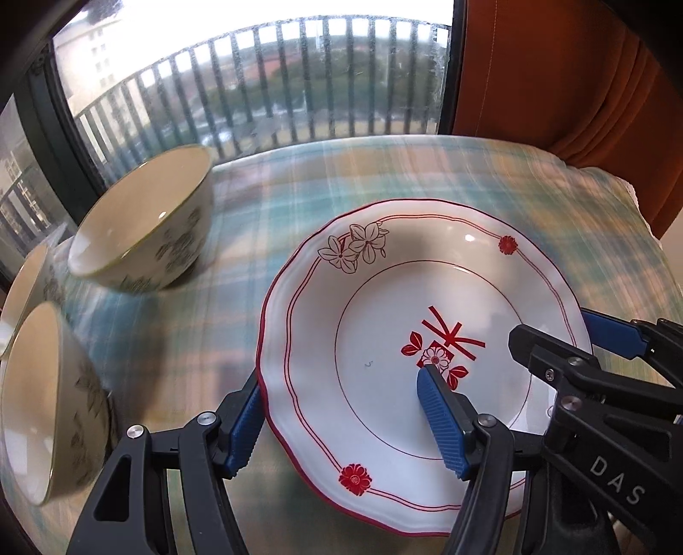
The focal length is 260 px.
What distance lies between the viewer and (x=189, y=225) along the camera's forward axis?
0.409ft

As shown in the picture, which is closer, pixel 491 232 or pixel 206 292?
pixel 491 232

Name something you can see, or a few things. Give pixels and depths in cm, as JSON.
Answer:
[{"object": "balcony railing", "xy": [299, 94], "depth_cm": 34.9}]

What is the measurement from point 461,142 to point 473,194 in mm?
92

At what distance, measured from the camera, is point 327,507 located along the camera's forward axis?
0.330 ft

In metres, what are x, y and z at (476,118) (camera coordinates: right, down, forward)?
(0.176, -0.238, 0.255)

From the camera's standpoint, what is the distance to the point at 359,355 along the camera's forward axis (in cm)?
13.4

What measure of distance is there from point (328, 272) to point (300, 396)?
6.6cm

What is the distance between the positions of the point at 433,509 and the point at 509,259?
14.4 cm

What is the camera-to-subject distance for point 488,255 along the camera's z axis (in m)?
0.145

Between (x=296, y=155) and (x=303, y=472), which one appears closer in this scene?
(x=303, y=472)

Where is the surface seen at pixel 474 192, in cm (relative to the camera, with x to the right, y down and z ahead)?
(12.8, -10.3, 22.1)

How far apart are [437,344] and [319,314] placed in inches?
2.63

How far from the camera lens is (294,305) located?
126 mm

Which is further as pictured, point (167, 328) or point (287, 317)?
point (167, 328)

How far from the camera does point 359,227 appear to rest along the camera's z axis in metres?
0.149

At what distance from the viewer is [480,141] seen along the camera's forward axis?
0.836ft

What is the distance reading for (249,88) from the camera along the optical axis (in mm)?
316
